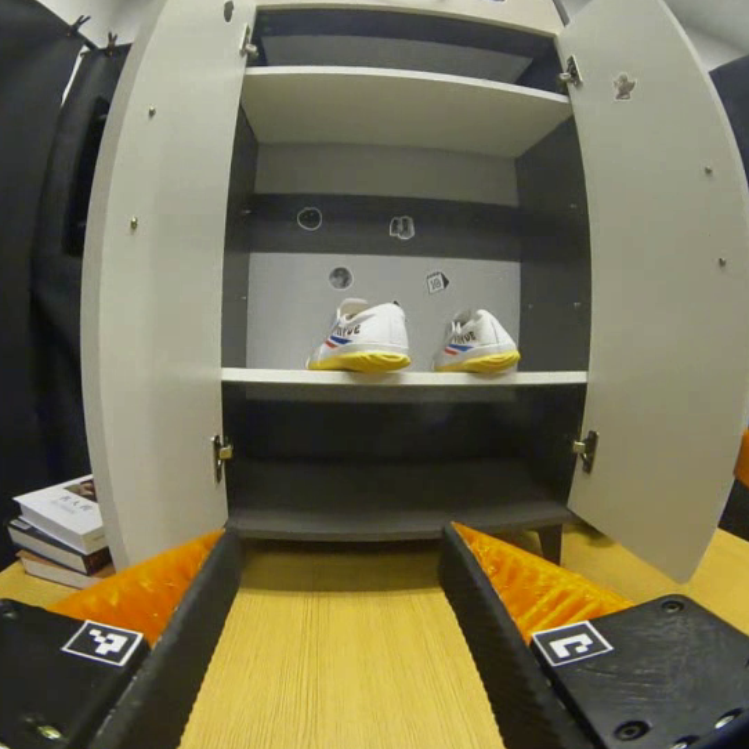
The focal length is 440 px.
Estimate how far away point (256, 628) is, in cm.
41.9
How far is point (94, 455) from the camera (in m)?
0.253
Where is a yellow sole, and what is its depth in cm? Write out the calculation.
Location: (372, 361)
Opposite edges: (313, 362), (411, 362)
Apparent span = 411 - 313 = 98 px
True span ≈ 12.0 cm
Distance from the camera = focal length × true span / apparent span = 440 × 12.0 / 98 = 53.9 cm
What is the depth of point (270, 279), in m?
0.773
